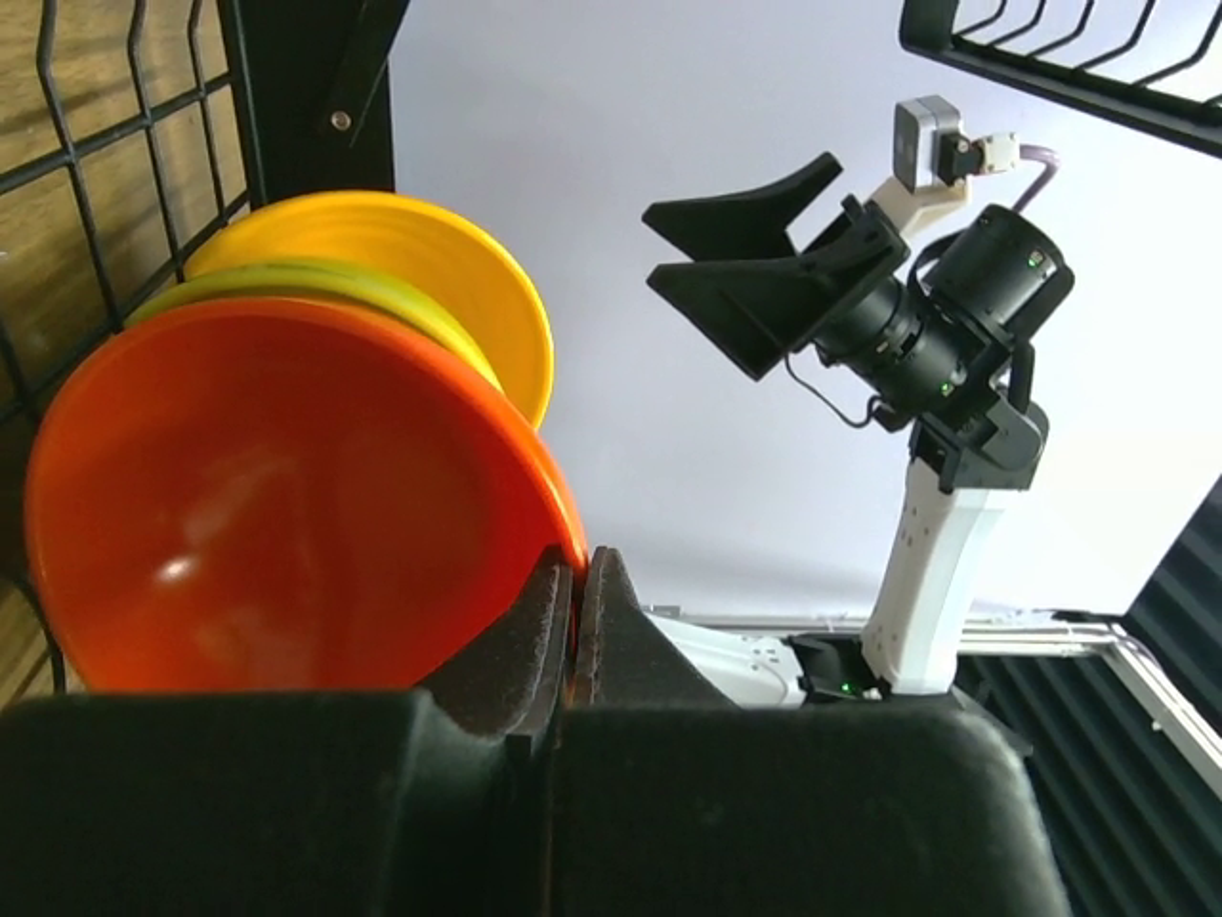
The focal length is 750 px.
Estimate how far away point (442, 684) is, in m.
0.081
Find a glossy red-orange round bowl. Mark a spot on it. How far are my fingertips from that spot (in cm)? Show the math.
Where the fingertips would meet: pixel (583, 562), depth ~ 14.9 cm
Glossy red-orange round bowl: pixel (281, 495), depth ~ 17.2 cm
Ahead = object depth - fingertip depth = 17.2 - 14.9 = 2.3 cm
Right of the fingertips ~ -7.1 cm
Down from the fingertips ~ -1.2 cm
Distance = sqrt(ahead**2 + right**2 + down**2) = sqrt(2.3**2 + (-7.1)**2 + (-1.2)**2) = 7.6 cm
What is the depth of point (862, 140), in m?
0.656
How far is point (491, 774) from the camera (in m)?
0.046
